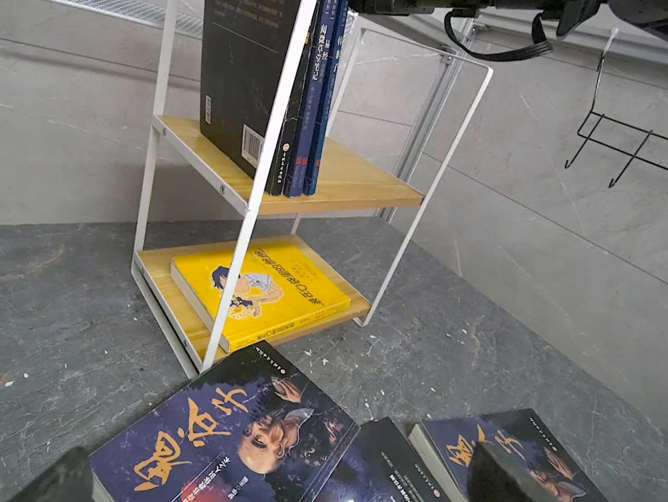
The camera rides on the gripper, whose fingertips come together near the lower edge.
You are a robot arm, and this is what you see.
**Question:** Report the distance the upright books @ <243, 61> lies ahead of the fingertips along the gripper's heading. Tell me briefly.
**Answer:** Estimated 300 millimetres.

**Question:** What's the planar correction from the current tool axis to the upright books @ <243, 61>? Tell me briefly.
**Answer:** 32 millimetres left and 82 millimetres up, then it's aligned.

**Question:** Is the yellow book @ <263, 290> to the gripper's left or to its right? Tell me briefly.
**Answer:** Left, I think.

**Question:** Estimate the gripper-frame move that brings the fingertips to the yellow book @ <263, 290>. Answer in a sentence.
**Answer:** Measured from the fingertips in the gripper's own frame, the yellow book @ <263, 290> lies 22 millimetres left, 169 millimetres down and 359 millimetres forward.

